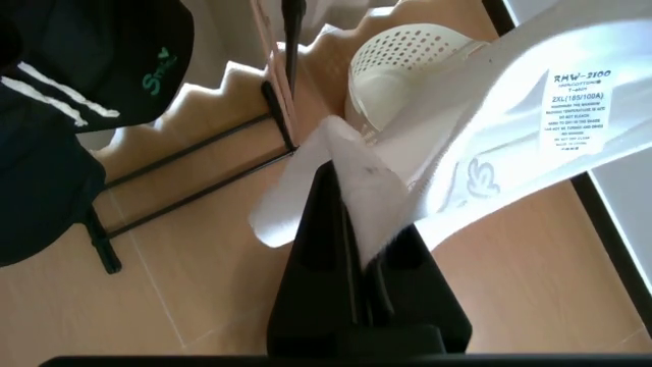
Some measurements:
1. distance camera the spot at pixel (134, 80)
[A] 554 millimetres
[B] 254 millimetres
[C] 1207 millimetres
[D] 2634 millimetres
[A] 554 millimetres
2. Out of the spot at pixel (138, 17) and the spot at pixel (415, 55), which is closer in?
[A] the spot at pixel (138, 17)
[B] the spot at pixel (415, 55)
[A] the spot at pixel (138, 17)
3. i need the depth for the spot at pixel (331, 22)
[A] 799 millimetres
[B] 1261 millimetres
[B] 1261 millimetres
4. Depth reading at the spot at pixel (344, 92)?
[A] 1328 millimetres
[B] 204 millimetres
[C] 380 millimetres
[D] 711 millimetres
[A] 1328 millimetres
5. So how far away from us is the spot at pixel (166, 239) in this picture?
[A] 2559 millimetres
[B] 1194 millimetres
[B] 1194 millimetres
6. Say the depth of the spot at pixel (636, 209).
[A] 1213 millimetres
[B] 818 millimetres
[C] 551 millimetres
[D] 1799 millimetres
[A] 1213 millimetres
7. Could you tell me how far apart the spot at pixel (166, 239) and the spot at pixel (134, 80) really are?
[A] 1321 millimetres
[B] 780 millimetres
[B] 780 millimetres
